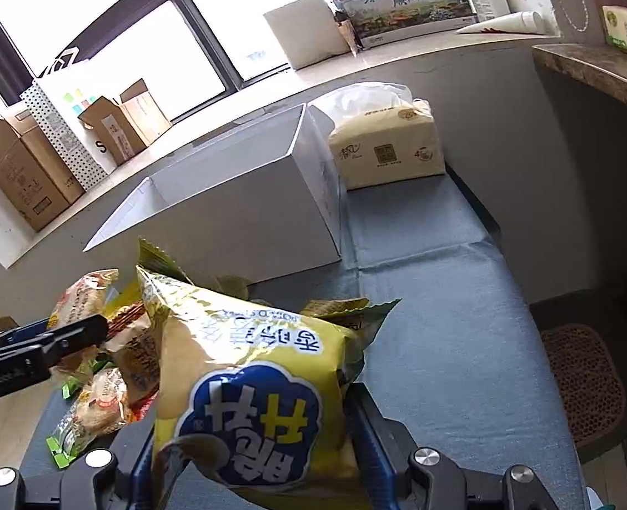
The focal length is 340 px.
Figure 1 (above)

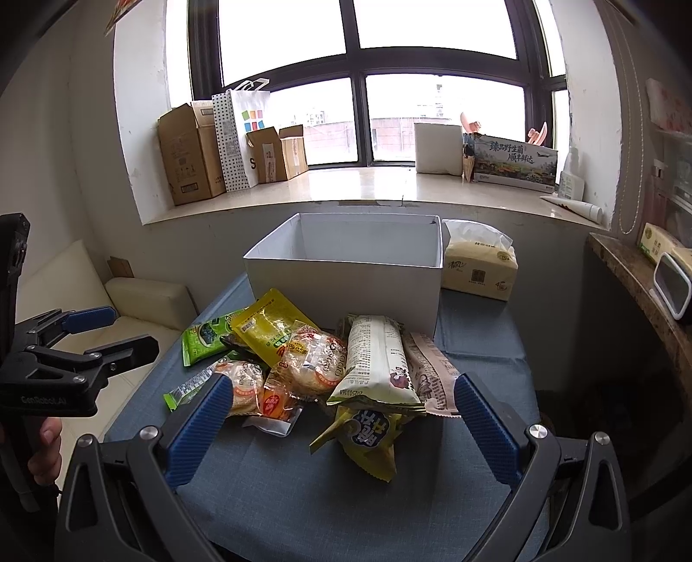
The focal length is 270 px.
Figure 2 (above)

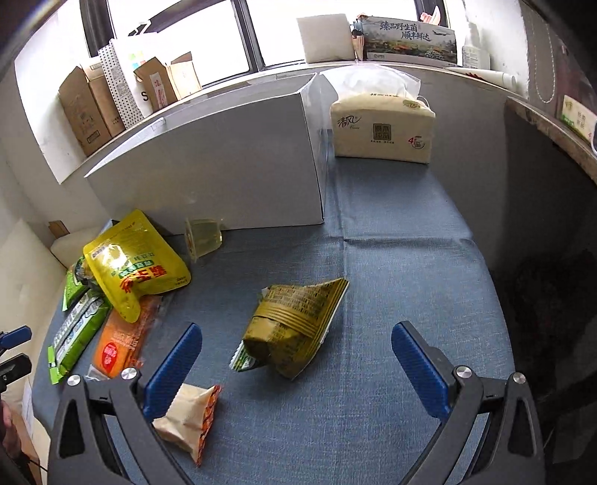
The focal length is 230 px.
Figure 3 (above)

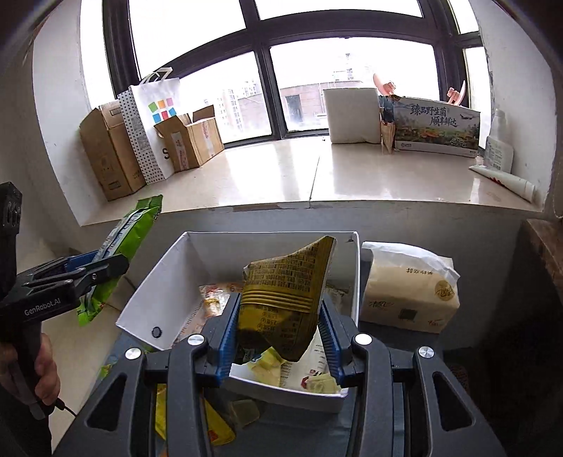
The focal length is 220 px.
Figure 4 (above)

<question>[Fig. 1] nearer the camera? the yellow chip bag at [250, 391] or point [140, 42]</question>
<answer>It's the yellow chip bag at [250, 391].</answer>
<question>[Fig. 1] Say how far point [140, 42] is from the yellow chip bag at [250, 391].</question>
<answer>Approximately 123.6 cm.</answer>
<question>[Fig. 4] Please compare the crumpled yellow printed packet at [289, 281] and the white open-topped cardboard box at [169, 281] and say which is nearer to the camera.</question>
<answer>The crumpled yellow printed packet is closest.</answer>
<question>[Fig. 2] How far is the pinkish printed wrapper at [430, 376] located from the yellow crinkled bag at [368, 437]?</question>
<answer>It's about 8.2 cm.</answer>
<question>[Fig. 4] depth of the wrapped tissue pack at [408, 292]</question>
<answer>About 22.8 cm.</answer>
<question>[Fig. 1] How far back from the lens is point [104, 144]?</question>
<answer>Looks like 84.3 cm.</answer>
